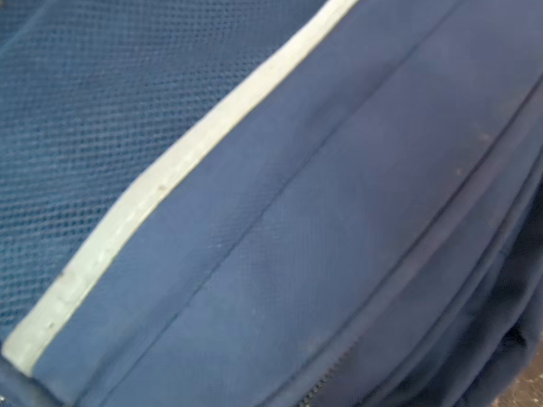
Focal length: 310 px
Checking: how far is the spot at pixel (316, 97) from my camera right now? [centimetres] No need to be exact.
8 cm.
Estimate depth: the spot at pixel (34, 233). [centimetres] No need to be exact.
7 cm.
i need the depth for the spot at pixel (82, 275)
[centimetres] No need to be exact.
7 cm.
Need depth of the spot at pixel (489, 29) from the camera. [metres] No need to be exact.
0.09 m.
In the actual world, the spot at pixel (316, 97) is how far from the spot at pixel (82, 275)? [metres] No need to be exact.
0.07 m.
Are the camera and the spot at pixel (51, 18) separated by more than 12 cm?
Nope.
